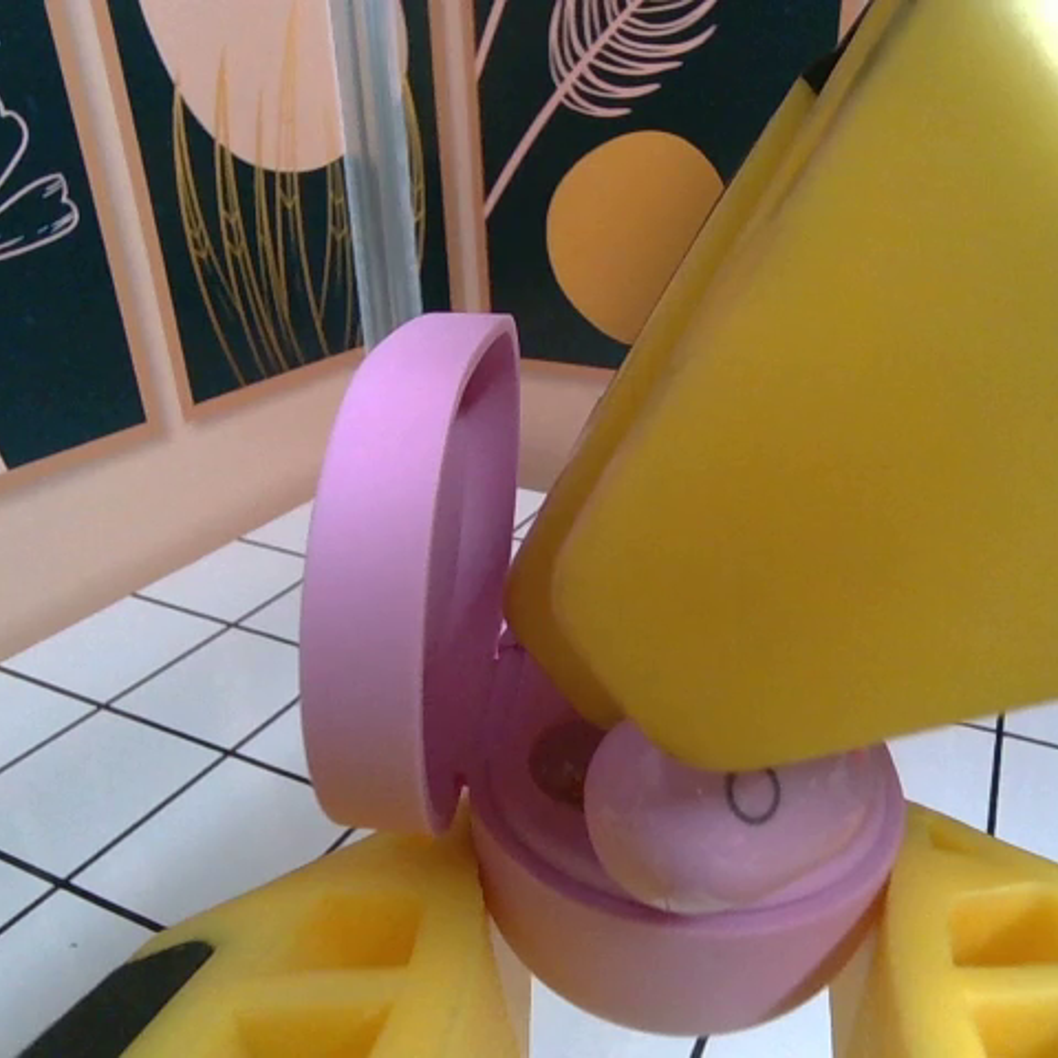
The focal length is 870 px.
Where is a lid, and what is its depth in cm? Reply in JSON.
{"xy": [413, 508], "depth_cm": 6.5}
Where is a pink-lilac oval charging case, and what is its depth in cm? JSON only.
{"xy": [384, 706], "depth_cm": 6.5}
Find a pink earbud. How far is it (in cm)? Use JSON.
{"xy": [697, 843], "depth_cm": 6.3}
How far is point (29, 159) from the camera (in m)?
0.534
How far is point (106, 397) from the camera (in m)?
0.607
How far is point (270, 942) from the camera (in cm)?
6.7
